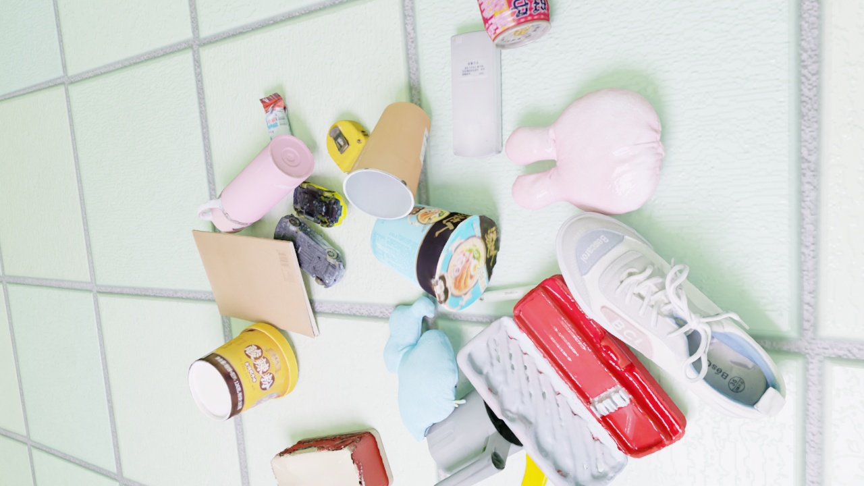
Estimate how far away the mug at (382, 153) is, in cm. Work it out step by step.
Edges: (423, 110), (365, 213)
Actual size: about 13.2 cm
Size in the image = sqrt((423 - 365)^2 + (213 - 110)^2) = 118 px
Focal length: about 620 px
Distance = focal length * actual size / size in the image = 620 * 13.2 / 118 = 69.4 cm
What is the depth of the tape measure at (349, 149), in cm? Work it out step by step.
Edges: (359, 123), (337, 166)
Actual size: about 6.2 cm
Size in the image = sqrt((359 - 337)^2 + (166 - 123)^2) = 48 px
Distance = focal length * actual size / size in the image = 620 * 6.2 / 48 = 80.1 cm
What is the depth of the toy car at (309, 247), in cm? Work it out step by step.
Edges: (278, 222), (341, 279)
Actual size: about 11.7 cm
Size in the image = sqrt((341 - 278)^2 + (279 - 222)^2) = 85 px
Distance = focal length * actual size / size in the image = 620 * 11.7 / 85 = 85.3 cm
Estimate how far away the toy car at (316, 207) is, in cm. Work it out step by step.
Edges: (292, 196), (346, 215)
Actual size: about 7.6 cm
Size in the image = sqrt((346 - 292)^2 + (215 - 196)^2) = 57 px
Distance = focal length * actual size / size in the image = 620 * 7.6 / 57 = 82.7 cm
